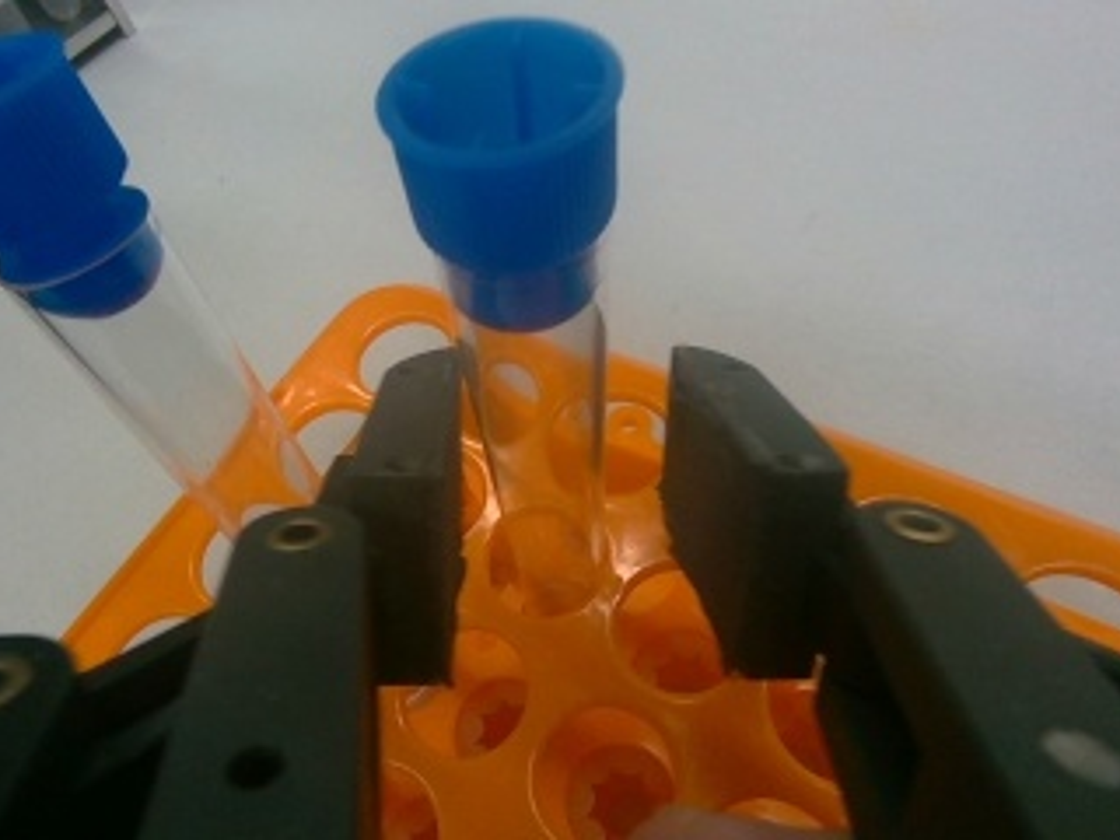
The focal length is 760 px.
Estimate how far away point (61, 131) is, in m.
0.06
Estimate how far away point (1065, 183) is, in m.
0.20
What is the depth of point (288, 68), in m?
0.30
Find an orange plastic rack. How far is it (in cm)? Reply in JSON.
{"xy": [589, 726], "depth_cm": 10.3}
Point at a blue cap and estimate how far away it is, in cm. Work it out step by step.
Position in the image: (498, 99)
Edges: (404, 173), (614, 173)
Apparent size = 614 - 404 = 210 px
Physical size ≈ 1.4 cm
Depth = focal length × physical size / apparent size = 760 × 1.4 / 210 = 5.1 cm
